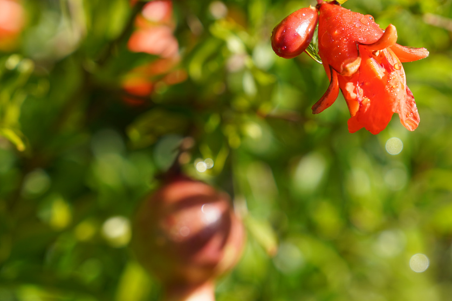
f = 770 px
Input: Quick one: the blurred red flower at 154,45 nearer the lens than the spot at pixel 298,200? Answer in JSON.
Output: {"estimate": true}
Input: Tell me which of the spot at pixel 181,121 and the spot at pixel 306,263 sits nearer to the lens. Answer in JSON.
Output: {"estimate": "spot at pixel 181,121"}
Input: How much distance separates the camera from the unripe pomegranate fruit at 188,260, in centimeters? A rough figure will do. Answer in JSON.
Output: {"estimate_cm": 27}
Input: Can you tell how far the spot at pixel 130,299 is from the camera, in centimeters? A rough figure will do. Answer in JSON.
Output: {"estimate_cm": 34}
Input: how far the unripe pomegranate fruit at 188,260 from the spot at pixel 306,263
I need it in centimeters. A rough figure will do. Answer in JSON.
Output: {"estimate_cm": 13}
